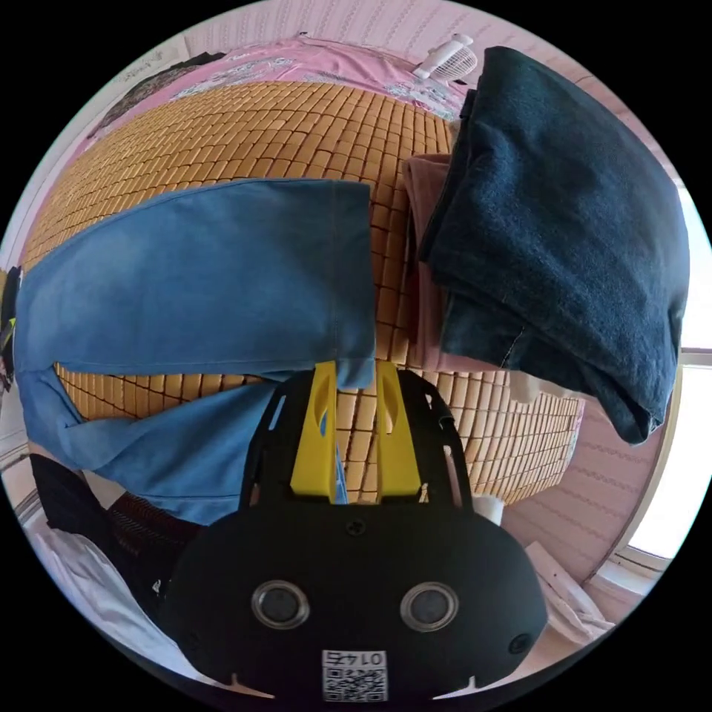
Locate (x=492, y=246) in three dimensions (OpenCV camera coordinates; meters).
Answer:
(0.067, -0.056, 0.078)

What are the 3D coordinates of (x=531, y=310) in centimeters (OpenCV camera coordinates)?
(8.8, -2.6, 7.9)

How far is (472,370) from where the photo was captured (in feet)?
0.60

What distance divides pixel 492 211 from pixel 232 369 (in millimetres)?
229

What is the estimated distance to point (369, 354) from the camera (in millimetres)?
200

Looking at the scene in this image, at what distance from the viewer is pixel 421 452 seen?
68mm

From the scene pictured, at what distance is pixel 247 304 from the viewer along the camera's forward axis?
0.18 metres

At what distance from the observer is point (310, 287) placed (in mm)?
188

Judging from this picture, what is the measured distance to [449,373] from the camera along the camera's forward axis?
238 mm

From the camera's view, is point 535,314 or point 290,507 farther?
point 535,314

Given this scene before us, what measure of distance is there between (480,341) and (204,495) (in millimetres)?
312

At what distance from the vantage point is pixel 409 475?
0.06 m

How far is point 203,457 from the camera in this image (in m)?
0.17

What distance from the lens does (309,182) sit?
0.19 meters

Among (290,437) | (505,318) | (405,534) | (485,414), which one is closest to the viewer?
(405,534)

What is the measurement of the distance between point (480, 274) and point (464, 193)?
1.77 inches

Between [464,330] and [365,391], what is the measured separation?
11.9 centimetres

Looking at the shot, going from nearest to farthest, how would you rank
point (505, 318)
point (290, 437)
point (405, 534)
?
point (405, 534), point (290, 437), point (505, 318)

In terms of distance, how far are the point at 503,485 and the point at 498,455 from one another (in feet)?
0.26

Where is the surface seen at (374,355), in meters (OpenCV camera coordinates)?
(0.020, -0.007, 0.205)

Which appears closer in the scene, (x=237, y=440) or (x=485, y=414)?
(x=237, y=440)

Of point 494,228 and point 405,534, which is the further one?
point 494,228

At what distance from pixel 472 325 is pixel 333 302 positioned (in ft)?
0.41
